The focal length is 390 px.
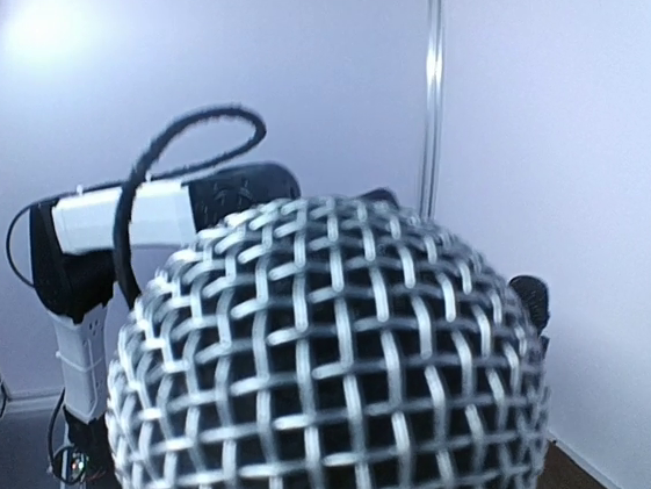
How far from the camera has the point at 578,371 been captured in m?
0.579

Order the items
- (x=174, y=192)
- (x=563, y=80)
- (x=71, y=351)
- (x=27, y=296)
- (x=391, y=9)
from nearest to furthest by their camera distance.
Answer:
1. (x=174, y=192)
2. (x=71, y=351)
3. (x=563, y=80)
4. (x=27, y=296)
5. (x=391, y=9)

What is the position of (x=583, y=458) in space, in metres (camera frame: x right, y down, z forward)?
(0.481, 0.395, 0.549)

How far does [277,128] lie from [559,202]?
528 millimetres

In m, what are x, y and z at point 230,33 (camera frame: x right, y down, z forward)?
(-0.167, -0.373, 0.614)

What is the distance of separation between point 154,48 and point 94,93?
12.7 cm

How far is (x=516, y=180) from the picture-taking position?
68.0cm

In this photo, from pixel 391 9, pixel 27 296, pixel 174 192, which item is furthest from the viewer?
pixel 391 9

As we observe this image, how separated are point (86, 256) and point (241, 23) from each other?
0.487 meters

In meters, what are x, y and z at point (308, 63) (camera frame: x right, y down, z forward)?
(-0.032, -0.344, 0.696)

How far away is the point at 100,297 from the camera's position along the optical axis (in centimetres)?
39.6

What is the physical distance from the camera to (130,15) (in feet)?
1.729

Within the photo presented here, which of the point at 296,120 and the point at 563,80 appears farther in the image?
the point at 296,120

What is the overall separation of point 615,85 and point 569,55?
0.339 ft

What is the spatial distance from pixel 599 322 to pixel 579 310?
0.044m

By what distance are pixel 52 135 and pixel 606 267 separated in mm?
938

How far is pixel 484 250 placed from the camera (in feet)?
2.563

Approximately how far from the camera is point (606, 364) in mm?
525

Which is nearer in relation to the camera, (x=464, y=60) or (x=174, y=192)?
(x=174, y=192)

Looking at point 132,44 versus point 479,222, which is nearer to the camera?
point 132,44

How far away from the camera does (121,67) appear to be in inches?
21.76

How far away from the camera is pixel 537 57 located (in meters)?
0.582

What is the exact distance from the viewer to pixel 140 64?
0.566 meters
